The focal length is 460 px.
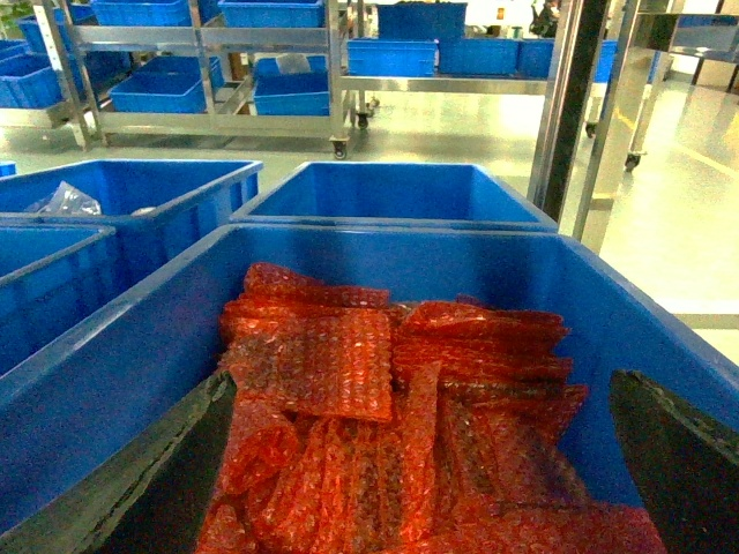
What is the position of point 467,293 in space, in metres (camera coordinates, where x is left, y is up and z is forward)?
(-0.093, -0.007, 0.486)

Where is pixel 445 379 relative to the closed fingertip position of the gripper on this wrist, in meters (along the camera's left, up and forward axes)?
(-0.043, -0.049, 0.261)

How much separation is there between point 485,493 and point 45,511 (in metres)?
0.248

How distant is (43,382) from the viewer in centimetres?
21.3

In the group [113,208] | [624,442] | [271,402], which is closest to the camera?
[624,442]

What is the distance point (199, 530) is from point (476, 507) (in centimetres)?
19.5

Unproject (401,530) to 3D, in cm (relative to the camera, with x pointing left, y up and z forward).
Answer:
(-1.2, -12.1, 23.0)

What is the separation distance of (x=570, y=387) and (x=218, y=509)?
26.8cm

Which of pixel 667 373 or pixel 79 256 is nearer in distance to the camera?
pixel 667 373

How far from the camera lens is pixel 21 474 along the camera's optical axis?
200 mm

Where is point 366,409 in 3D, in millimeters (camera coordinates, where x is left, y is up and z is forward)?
(8, -82, 309)

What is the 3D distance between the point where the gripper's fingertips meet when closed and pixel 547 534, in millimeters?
164

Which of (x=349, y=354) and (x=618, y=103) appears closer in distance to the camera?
(x=349, y=354)

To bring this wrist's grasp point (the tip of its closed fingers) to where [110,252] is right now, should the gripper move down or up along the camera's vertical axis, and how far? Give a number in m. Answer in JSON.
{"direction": "up", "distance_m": 0.058}

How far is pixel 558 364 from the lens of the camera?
372 millimetres

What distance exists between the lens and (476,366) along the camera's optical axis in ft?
1.194

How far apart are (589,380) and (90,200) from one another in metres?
0.776

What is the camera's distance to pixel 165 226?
0.538m

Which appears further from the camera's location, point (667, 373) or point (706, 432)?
point (667, 373)

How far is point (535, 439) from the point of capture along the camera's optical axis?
1.126ft

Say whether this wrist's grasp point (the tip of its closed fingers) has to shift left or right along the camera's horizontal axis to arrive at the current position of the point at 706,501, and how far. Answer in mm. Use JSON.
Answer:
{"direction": "right", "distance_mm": 45}

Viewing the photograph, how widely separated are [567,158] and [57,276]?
26.65 inches

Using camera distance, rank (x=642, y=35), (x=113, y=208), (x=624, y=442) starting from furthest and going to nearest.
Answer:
(x=113, y=208) → (x=642, y=35) → (x=624, y=442)

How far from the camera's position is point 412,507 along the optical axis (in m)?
0.239

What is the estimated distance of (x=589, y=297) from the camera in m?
0.370

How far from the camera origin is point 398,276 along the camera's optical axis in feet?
1.579
